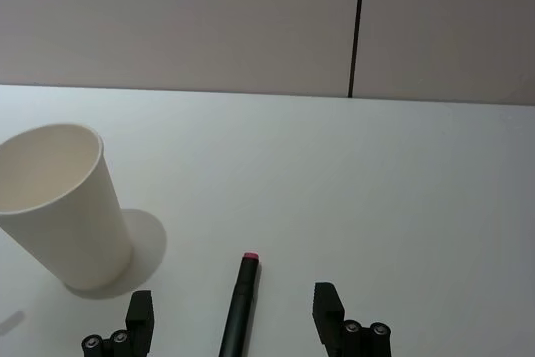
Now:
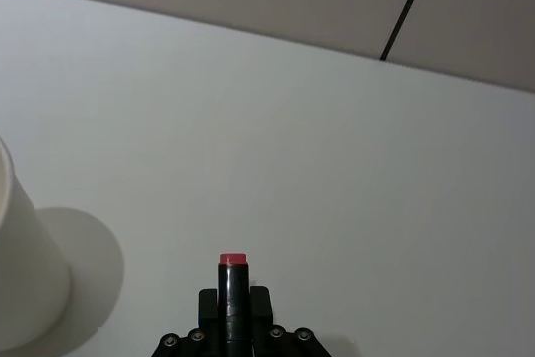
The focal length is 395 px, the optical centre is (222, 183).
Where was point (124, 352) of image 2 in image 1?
[167, 293]
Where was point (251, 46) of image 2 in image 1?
[251, 102]
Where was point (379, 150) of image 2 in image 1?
[349, 154]
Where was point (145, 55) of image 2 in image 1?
[177, 117]
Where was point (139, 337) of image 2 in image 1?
[177, 284]
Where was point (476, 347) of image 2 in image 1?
[431, 271]
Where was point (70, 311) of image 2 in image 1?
[130, 272]
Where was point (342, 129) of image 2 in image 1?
[320, 144]
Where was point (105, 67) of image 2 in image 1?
[150, 128]
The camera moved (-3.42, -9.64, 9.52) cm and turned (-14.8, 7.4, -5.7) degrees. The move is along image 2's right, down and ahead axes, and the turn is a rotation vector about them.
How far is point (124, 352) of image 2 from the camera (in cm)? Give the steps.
In image 1: (167, 293)
Lens distortion: small
Without the rotation = (167, 293) rotated by (14.8, -7.4, 5.7) degrees = (111, 181)
Parallax in y = 181 - 352 = -171 px
Pixels from centre = 181 - 183 = -2 px
Depth = (focal length · move down - pixels from centre · move ahead) / parallax = (395 · (-9.64) - (-2) · 9.52) / (-171) = (-3807.8 - (-19.04)) / (-171) = -3788.76 / (-171) = 22.2 cm
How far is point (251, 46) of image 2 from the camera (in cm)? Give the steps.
In image 1: (251, 102)
Lens distortion: small
Without the rotation = (251, 102) rotated by (14.8, -7.4, 5.7) degrees = (214, -11)
Parallax in y = -11 - 46 = -57 px
Pixels from centre = -11 - 183 = -194 px
Depth = (focal length · move down - pixels from centre · move ahead) / parallax = (395 · (-9.64) - (-194) · 9.52) / (-57) = (-3807.8 - (-1846.88)) / (-57) = -1960.92 / (-57) = 34.4 cm
